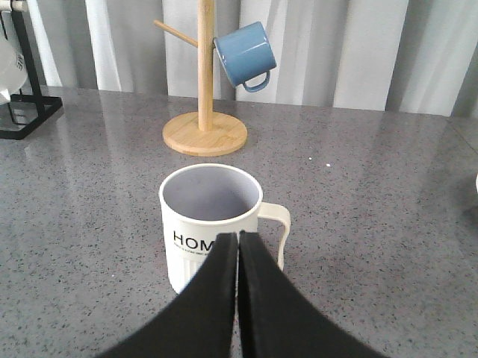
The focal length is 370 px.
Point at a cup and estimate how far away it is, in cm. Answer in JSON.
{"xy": [208, 201], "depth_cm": 34.9}
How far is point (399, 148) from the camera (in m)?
0.577
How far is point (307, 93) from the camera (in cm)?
70.2
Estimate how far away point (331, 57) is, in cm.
67.0
